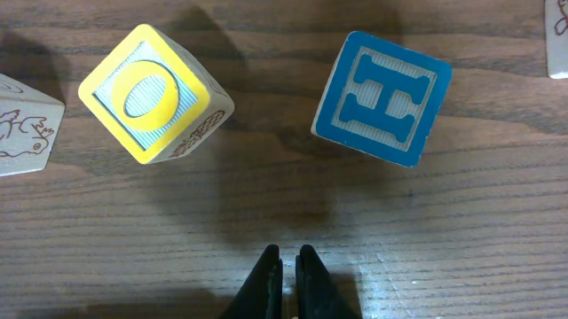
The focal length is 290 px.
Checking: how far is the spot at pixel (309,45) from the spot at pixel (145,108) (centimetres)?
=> 6.1 cm.
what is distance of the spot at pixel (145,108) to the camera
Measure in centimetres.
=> 8.2 cm.
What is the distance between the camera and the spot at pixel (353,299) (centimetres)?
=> 11.6 cm.
